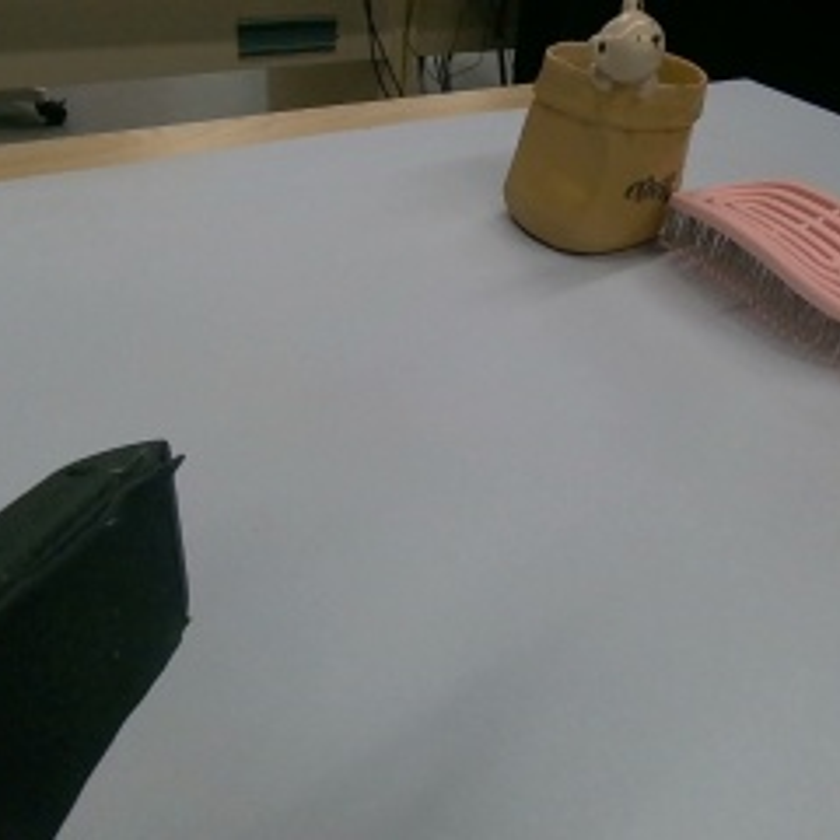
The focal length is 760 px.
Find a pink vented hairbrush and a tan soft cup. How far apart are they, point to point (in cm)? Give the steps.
Pink vented hairbrush: at (810, 260), depth ≈ 31.2 cm
Tan soft cup: at (607, 138), depth ≈ 32.2 cm
Gap across the image ≈ 9.8 cm
Depth gap = 32.2 − 31.2 = 1.0 cm
Total distance = √(gap across the image² + depth gap²) = √(9.8² + 1.0²) = 9.9 cm
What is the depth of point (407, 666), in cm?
17.8
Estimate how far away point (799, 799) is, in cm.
16.5
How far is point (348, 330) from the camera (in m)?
0.283
